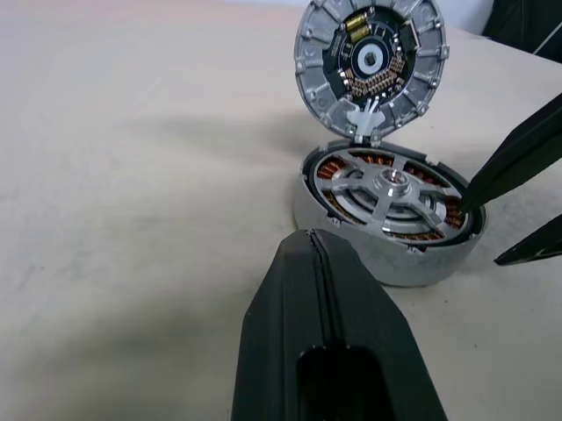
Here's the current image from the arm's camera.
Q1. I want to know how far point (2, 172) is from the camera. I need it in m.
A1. 0.193 m

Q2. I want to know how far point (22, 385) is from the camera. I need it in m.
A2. 0.110 m

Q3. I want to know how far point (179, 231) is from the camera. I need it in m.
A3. 0.172 m

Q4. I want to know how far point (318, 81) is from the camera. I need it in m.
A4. 0.193 m

